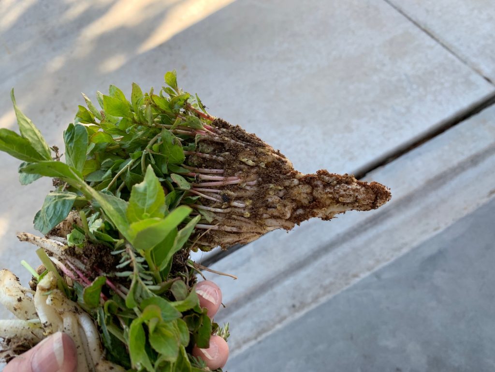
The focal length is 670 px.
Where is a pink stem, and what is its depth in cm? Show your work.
Position in the image: (218, 183)
Edges: (192, 185), (240, 182)
Apparent span = √((240 - 192)² + (185 - 182)²) = 48 px
Physical span ≈ 3.1 cm
Distance = focal length × physical span / apparent span = 670 × 3.1 / 48 = 43.3 cm
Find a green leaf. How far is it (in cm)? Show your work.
Position in the image: (31, 131)
Edges: (10, 91), (48, 160)
Apparent span = √((48 - 10)² + (160 - 91)²) = 79 px
Physical span ≈ 4.2 cm
Distance = focal length × physical span / apparent span = 670 × 4.2 / 79 = 35.6 cm
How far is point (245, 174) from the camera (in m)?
0.45
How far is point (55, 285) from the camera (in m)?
0.40
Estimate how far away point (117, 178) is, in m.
0.42
